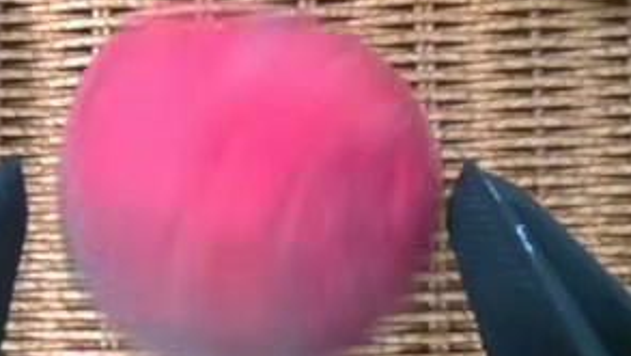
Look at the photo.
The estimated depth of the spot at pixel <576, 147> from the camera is 20 cm.
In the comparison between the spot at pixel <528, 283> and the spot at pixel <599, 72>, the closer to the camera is the spot at pixel <528, 283>.
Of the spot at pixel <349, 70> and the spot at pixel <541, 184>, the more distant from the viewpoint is the spot at pixel <541, 184>.
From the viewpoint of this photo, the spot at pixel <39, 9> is 18 cm away.
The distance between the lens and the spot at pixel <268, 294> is 11 cm.
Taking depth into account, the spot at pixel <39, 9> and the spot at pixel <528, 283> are 15 cm apart.
